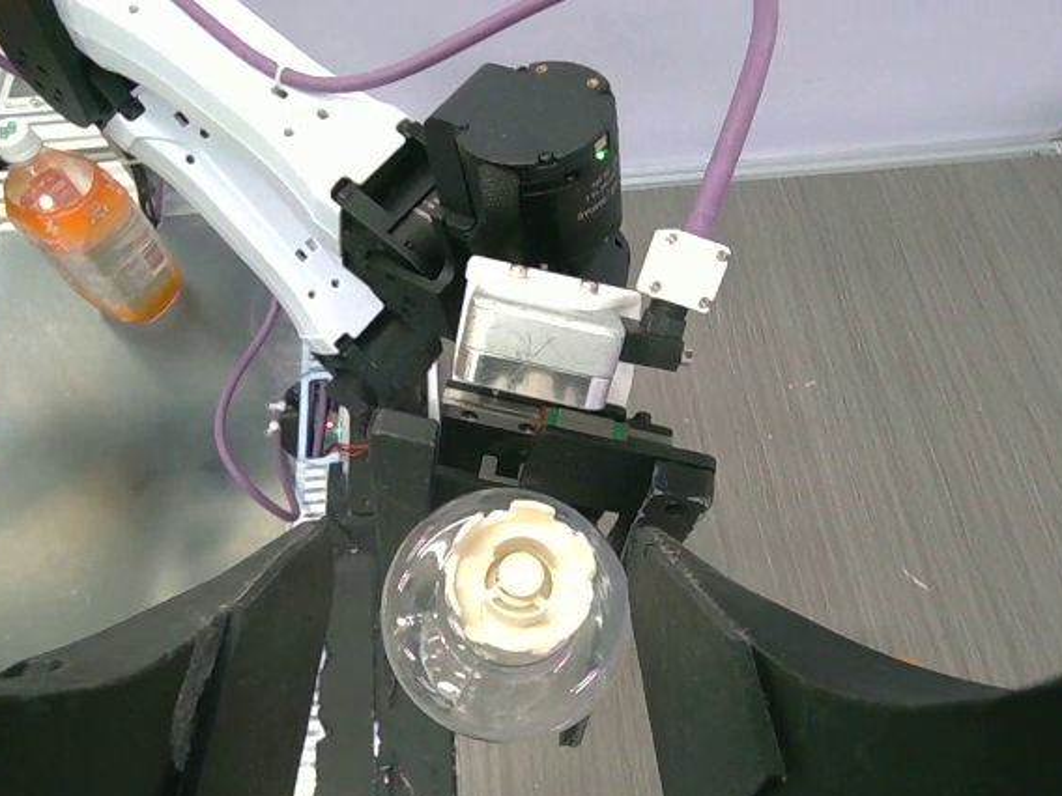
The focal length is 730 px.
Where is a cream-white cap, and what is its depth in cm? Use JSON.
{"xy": [518, 570], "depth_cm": 15.1}
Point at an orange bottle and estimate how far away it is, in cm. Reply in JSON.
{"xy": [66, 204], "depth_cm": 58.3}
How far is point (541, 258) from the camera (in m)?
0.275
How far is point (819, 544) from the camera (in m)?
0.594
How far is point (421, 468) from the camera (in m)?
0.244
